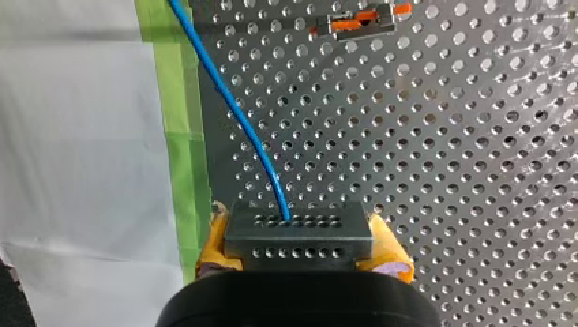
<question>Depth of the connector located at [297, 232] from the viewer in meters? Digits only.</question>
<answer>0.120</answer>
<question>From this vantage point, how far off is the surface at [293, 244] in meters? Digits only.</question>
<answer>0.117</answer>
<question>Looking at this photo, what's the depth of the surface at [87, 281] in meters? Digits only.</question>
<answer>0.503</answer>
<question>Measure the surface at [87, 281] to the connector located at [297, 232], straight line. Answer in meters. Digits only.</question>
<answer>0.471</answer>
<question>Guess how far the surface at [490, 119] is from the lens. Answer in meters. Digits only.</question>
<answer>0.320</answer>
